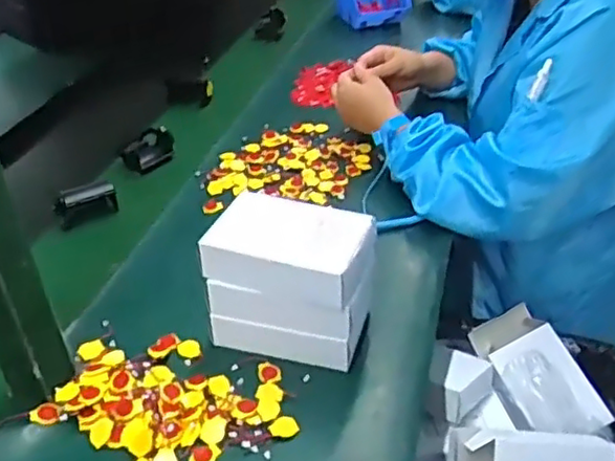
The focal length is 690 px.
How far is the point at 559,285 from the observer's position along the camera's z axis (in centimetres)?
99.4

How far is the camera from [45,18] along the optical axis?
1.526 meters

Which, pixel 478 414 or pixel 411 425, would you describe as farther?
pixel 478 414

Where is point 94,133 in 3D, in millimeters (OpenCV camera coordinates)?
(-359, -164, 1175)

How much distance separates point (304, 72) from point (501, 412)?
72.6 centimetres

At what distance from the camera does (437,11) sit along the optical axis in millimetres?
1578

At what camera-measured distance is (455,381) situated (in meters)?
0.743

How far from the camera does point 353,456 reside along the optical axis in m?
0.570

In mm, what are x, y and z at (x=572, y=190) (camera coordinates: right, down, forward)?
(332, -51, 845)

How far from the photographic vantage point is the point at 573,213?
0.892 metres

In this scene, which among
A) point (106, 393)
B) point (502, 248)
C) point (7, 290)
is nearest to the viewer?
point (7, 290)

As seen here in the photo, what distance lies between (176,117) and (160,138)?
16.8 centimetres

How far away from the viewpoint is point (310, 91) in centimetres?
116.4

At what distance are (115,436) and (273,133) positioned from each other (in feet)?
1.880

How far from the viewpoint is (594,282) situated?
1.000 metres

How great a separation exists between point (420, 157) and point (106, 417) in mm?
486

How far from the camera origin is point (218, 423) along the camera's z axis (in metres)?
0.589

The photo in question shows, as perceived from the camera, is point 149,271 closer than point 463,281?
Yes

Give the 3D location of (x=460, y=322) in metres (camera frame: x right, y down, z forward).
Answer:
(0.211, 0.126, 0.935)

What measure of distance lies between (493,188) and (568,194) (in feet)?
0.420

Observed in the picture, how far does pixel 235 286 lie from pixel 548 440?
38.6 centimetres

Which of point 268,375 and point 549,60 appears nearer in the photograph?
point 268,375

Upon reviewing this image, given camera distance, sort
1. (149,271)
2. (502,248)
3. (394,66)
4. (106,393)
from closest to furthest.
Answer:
(106,393), (149,271), (502,248), (394,66)
